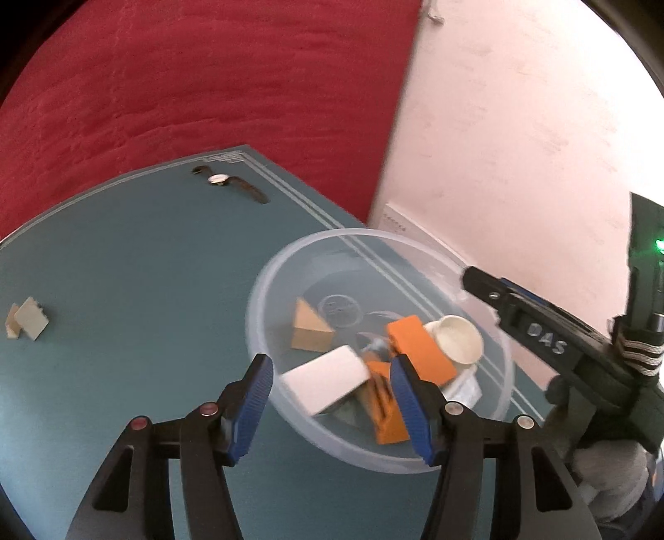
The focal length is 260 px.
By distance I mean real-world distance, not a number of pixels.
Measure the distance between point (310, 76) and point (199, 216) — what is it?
18.29 inches

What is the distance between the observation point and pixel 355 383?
15.4 centimetres

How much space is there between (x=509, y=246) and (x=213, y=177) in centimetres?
74.2

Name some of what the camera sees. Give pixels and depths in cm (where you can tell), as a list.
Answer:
- white block [324, 381]: 14.5 cm
- clear plastic bowl [332, 253]
- table [124, 270]: 20.3 cm
- tan wedge [309, 330]: 17.1 cm
- orange wooden block [383, 415]: 14.1 cm
- wristwatch [218, 179]: 34.4 cm

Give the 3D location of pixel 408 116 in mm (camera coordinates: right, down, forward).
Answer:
(250, -584, 682)

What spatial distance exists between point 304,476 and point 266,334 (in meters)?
0.096

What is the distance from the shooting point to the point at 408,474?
0.137 meters

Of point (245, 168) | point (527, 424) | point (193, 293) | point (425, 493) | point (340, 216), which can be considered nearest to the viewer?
point (527, 424)

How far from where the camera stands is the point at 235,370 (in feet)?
0.554

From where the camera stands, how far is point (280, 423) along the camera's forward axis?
151 mm

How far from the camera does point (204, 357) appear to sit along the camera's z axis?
169mm

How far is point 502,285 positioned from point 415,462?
117mm

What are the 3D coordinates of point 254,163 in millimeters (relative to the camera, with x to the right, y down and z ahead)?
(-147, -240, 421)

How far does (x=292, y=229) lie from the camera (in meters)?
0.297

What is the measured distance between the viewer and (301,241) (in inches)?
8.90

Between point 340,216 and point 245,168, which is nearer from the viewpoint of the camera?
point 340,216

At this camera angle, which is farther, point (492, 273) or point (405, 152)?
point (405, 152)

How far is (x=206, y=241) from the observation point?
0.836ft
